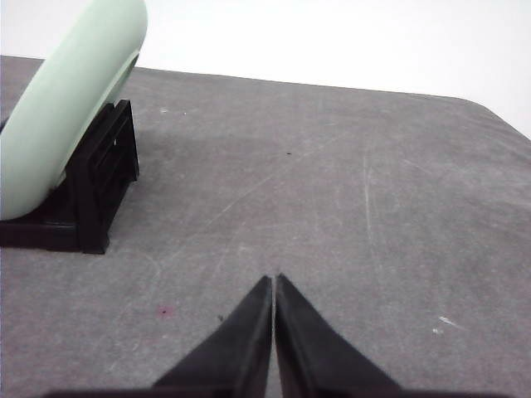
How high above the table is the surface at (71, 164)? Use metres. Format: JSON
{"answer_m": 0.077}

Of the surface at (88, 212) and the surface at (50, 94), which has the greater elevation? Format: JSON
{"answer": "surface at (50, 94)"}

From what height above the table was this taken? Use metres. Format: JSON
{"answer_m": 0.205}

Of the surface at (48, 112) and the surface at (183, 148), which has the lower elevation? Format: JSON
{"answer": "surface at (183, 148)"}

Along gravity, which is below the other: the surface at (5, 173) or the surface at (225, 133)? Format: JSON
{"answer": "surface at (225, 133)"}

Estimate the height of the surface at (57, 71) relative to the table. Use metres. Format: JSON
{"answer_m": 0.141}

